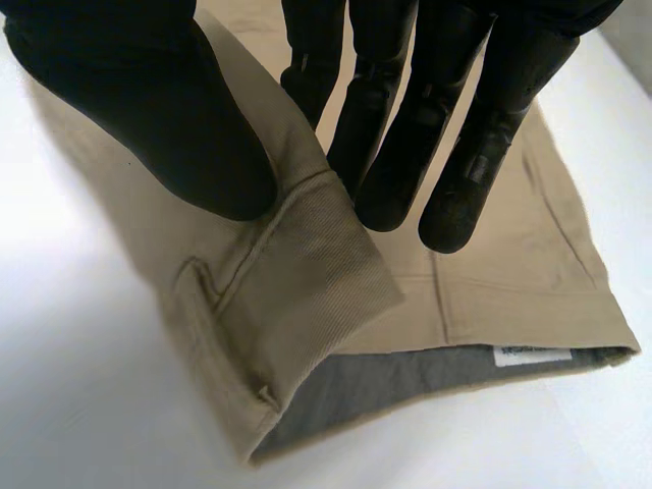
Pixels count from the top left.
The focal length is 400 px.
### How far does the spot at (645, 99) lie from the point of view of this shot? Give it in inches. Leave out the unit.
23.0

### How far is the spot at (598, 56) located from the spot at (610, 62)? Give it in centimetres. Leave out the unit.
2.8

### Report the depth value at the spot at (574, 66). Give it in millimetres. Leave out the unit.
531

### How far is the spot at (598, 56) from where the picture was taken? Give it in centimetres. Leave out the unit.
57.9

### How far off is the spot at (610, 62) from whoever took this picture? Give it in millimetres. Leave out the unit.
589

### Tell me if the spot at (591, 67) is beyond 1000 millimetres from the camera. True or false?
False.

